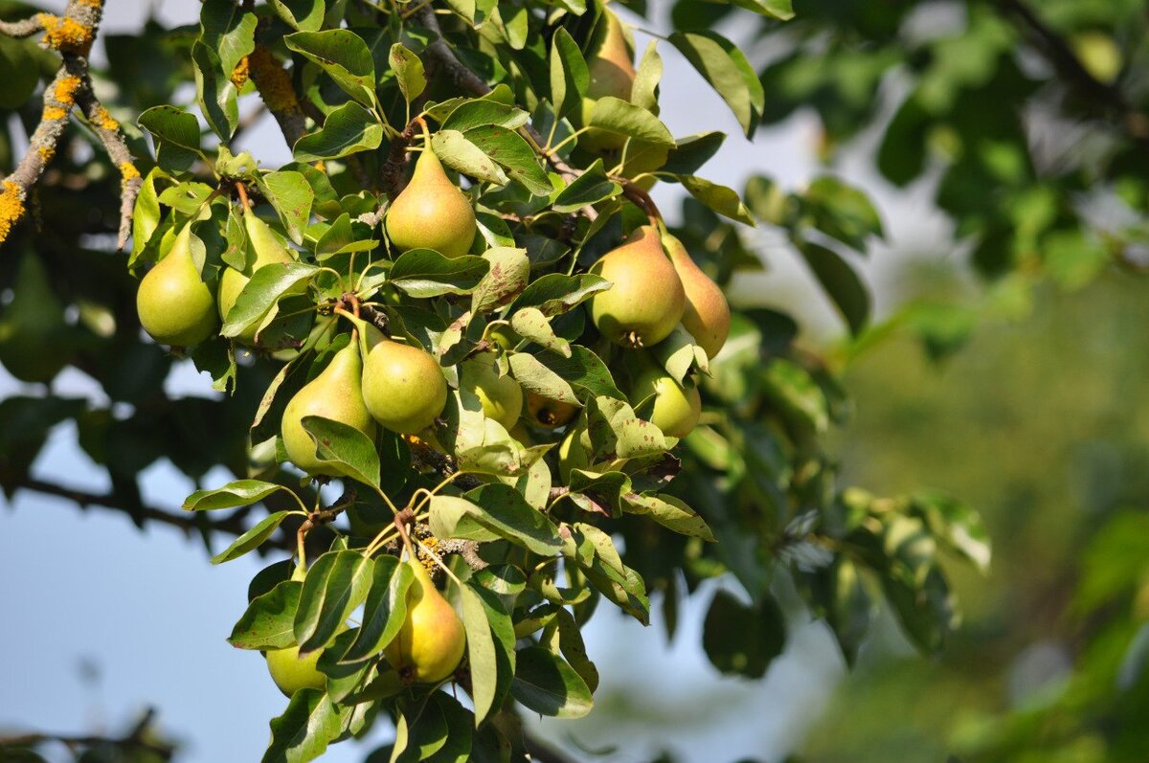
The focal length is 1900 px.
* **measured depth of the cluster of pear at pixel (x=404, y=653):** 1.073 m
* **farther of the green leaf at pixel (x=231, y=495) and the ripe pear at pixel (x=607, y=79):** the ripe pear
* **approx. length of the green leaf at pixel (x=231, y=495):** 0.063 m
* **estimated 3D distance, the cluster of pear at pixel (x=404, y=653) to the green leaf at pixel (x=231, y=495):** 0.148 m
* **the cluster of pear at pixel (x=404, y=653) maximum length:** 0.113 m
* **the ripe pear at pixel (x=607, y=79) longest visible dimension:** 0.094 m
